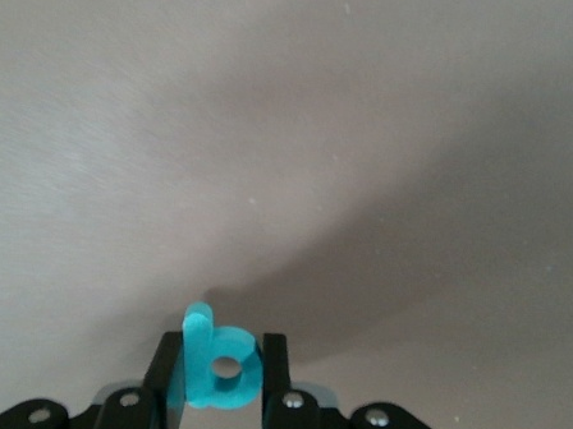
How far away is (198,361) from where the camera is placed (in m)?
0.15

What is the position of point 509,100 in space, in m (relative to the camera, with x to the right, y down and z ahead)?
(0.070, -0.036, 0.158)

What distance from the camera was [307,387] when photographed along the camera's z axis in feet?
0.58

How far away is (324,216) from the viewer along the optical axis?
0.541 feet

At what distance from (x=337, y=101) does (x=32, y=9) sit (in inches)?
3.98

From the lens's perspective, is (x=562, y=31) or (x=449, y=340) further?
(x=449, y=340)

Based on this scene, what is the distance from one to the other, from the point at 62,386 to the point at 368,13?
0.17m

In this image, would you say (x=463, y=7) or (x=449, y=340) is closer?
(x=463, y=7)

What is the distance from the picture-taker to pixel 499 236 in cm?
16.8

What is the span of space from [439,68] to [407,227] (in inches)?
2.06

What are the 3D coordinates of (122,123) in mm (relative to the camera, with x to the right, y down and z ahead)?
(-53, -30, 157)

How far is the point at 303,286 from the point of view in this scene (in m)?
0.17

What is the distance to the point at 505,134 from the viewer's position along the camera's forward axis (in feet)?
0.53

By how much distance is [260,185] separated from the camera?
6.39 inches

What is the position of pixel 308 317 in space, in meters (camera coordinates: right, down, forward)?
(0.007, 0.035, 0.173)

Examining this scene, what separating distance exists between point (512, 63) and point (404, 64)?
0.03 m

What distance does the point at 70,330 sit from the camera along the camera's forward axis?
172 mm

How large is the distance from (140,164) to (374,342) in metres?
0.10

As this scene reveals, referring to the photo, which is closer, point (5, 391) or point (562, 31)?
point (562, 31)

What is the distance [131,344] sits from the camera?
0.569ft

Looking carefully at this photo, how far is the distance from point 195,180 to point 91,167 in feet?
0.11
